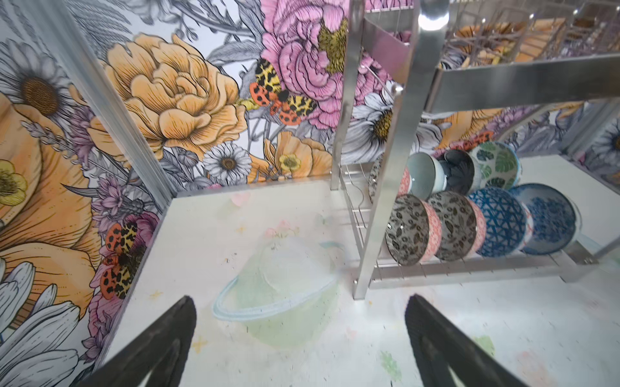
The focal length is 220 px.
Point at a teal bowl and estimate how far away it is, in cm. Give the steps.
Pixel: (424, 177)
Endpoints: (424, 152), (427, 197)
Size in pixels = sqrt((427 - 424)^2 + (197 - 152)^2) = 45 px
Actual size ≈ 9.0 cm
Distance = focal length * actual size / size in pixels = 220 * 9.0 / 45 = 44.0 cm
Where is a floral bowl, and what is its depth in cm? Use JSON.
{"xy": [550, 219], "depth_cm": 39.3}
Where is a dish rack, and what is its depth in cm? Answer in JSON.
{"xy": [397, 160], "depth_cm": 19.9}
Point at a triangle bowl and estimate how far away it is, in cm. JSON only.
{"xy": [500, 219], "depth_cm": 37.1}
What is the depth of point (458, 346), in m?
0.069
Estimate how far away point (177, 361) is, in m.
0.080
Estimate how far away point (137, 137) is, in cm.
50.9
